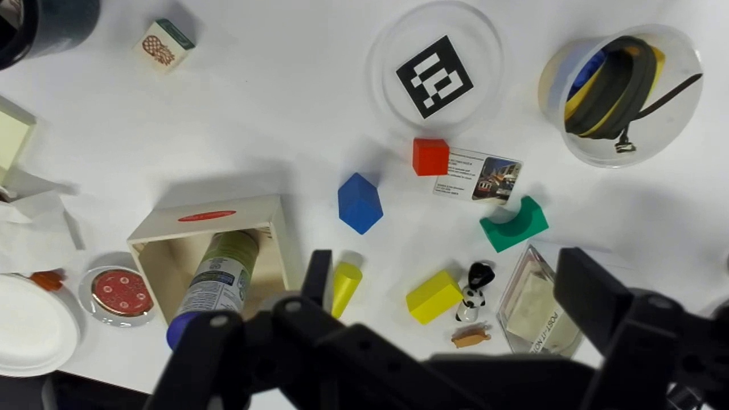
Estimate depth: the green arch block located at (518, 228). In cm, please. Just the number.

45.1

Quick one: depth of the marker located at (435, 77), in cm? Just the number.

39.2

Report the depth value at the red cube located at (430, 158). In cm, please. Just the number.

39.7

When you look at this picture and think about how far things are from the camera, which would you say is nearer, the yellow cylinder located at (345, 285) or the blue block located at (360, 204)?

blue block

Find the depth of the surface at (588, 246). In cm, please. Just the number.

49.3

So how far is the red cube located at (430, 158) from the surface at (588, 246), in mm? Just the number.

240

